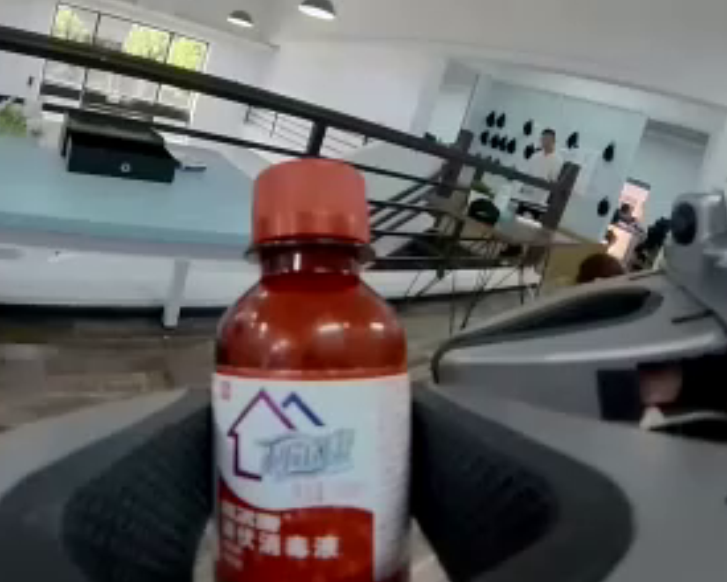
Question: How far is the point at (170, 321) from me, looking through this camera? [metres] A rough figure will do. Tell me briefly.
Answer: About 1.6 m.

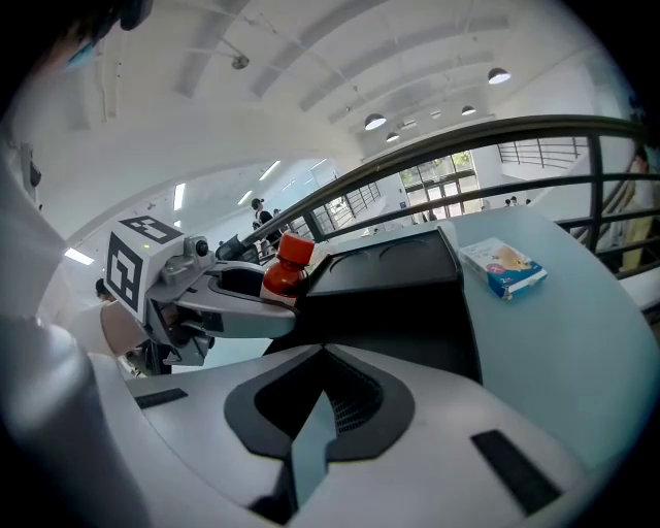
Question: How far is the point at (353, 197) from me, looking through this camera? [metres] A rough figure will do. Tell me briefly.
Answer: About 3.7 m.

